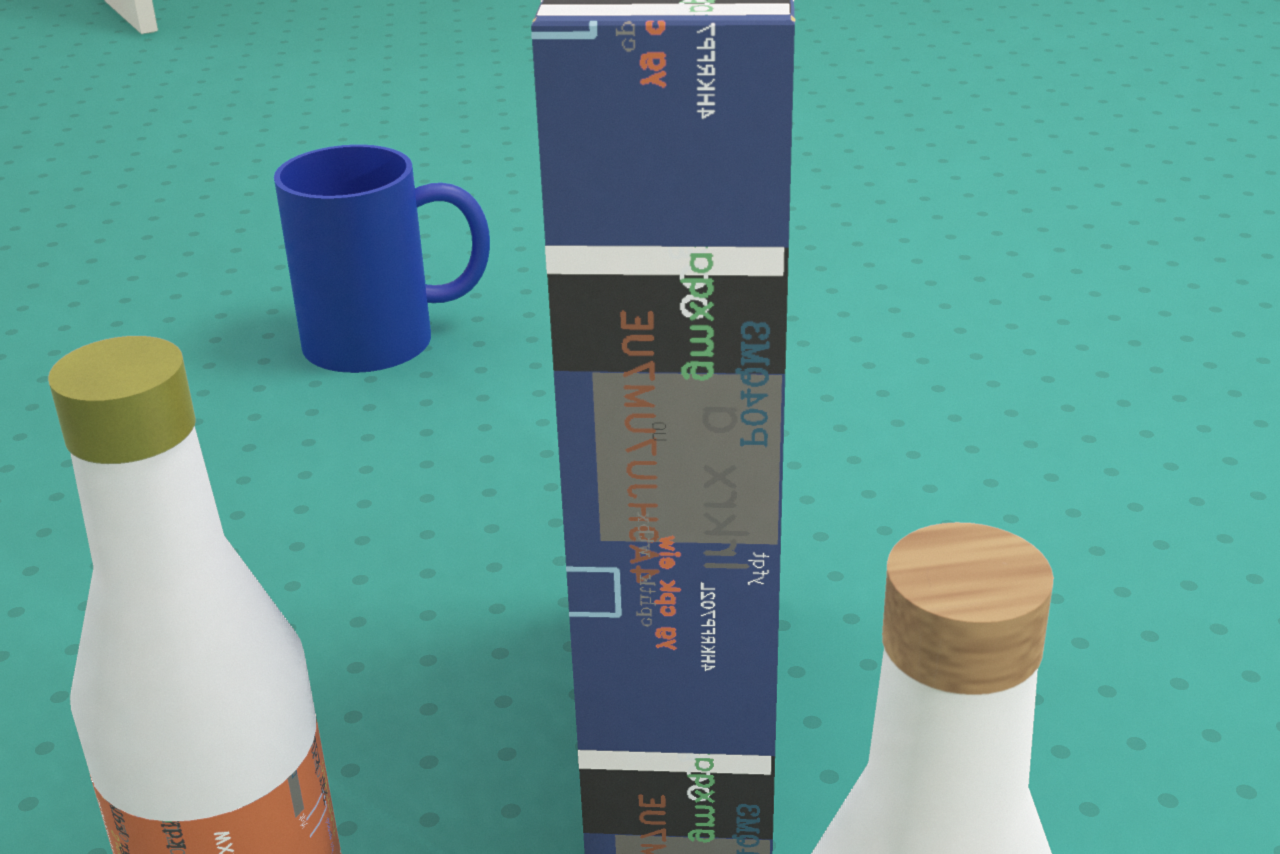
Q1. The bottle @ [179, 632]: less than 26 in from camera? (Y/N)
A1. Y

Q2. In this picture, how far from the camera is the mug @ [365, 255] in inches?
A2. 30.9

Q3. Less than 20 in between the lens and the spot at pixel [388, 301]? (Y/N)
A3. N

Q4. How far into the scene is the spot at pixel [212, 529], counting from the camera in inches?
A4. 15.0

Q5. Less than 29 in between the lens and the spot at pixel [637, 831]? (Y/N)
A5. Y

